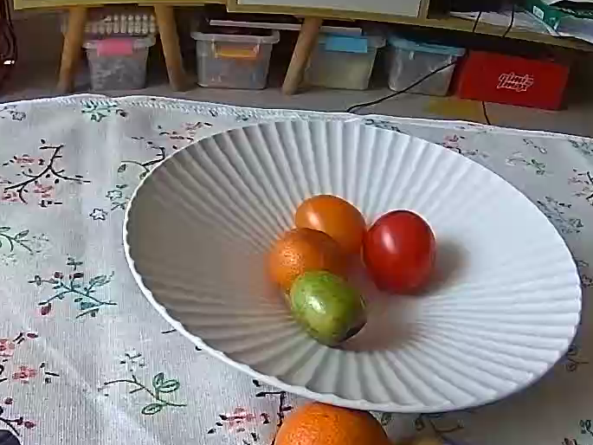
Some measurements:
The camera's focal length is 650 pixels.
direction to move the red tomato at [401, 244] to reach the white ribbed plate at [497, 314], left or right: right
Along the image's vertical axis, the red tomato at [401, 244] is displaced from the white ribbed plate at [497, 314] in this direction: up.
